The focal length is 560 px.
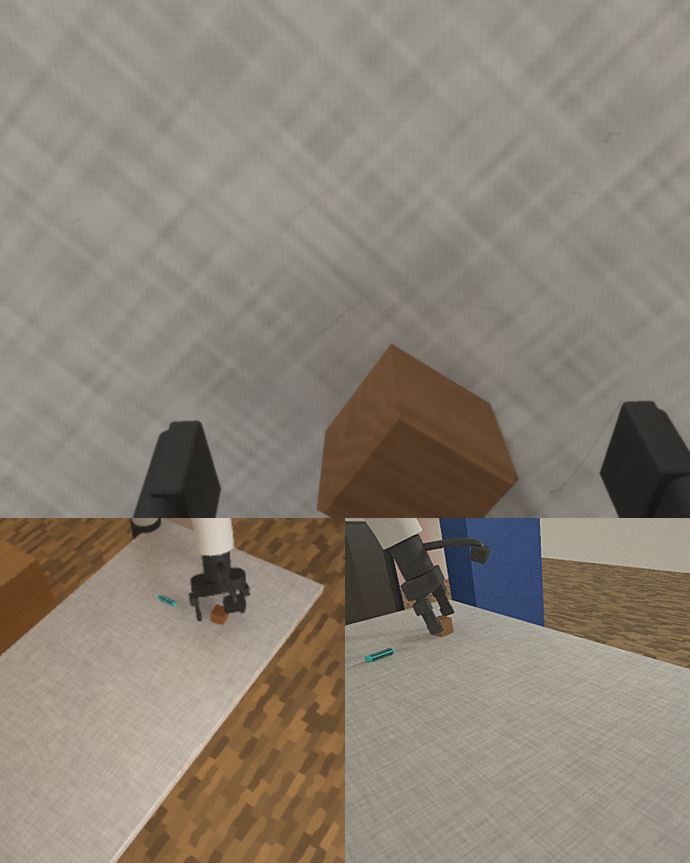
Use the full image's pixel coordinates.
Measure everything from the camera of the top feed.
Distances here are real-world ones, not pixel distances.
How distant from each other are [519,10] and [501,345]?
8.0 cm

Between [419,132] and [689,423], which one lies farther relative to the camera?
[689,423]

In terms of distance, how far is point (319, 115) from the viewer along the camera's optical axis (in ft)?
0.43

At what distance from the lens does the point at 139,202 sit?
0.14 m

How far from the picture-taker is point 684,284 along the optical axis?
0.14 metres

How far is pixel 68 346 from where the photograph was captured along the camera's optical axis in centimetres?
15.1

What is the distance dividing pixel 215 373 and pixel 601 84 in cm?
11.9

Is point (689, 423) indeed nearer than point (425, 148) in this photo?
No

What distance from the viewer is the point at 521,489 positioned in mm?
160

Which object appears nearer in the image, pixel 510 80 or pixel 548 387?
pixel 510 80

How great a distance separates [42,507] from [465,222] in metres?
0.15

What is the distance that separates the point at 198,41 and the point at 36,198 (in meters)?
0.06

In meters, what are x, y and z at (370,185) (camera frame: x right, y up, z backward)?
(0.006, 0.018, -0.134)

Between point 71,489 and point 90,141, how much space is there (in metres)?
0.10

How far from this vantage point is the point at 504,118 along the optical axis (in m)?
0.13

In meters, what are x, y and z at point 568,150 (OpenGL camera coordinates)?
(0.052, 0.025, -0.130)

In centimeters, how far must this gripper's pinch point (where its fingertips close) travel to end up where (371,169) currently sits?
6.6

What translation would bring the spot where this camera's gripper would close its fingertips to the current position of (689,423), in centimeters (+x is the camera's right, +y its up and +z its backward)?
(7.8, 0.0, -2.0)

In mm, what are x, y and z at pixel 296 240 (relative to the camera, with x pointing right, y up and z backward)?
(-12, 5, -139)

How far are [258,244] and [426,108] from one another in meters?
0.05

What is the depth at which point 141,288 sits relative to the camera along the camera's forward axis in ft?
0.48

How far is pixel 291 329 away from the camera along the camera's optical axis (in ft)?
0.48

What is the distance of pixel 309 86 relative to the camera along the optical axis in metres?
0.13

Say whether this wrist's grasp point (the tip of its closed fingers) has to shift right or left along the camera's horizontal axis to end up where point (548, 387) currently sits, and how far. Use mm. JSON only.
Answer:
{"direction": "right", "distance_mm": 39}
